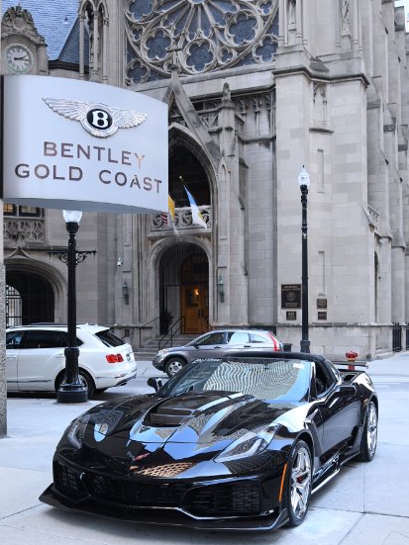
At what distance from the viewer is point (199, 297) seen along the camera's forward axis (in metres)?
32.6

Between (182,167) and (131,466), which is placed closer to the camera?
(131,466)

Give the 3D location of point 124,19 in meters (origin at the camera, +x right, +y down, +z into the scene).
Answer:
(-3.74, -11.83, 33.97)

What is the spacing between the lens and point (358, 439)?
7822mm

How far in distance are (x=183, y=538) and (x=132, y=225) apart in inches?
1017

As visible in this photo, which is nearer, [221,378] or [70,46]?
[221,378]

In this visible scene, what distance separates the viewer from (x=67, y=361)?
13697 millimetres

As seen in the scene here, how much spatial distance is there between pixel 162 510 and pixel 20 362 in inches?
412

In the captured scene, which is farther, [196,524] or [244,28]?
[244,28]

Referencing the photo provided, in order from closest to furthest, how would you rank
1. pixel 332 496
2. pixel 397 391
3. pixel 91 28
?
pixel 332 496 → pixel 397 391 → pixel 91 28

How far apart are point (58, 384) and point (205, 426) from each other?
985cm

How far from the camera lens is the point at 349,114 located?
28.4 metres

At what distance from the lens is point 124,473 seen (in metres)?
5.17

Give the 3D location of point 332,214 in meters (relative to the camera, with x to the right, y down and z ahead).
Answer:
(4.98, -2.28, 28.27)

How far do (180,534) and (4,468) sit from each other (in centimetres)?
294

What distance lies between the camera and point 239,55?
30950 mm

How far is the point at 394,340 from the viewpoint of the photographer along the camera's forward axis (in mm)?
34386

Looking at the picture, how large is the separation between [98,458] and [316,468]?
6.29 feet

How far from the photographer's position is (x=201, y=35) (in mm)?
32159

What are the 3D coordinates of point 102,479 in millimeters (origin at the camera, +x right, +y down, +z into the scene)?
(-742, 1506, 5269)

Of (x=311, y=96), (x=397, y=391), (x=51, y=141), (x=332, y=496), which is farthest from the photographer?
(x=311, y=96)

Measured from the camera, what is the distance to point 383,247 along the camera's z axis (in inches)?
1278

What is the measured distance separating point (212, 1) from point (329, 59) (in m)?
6.88
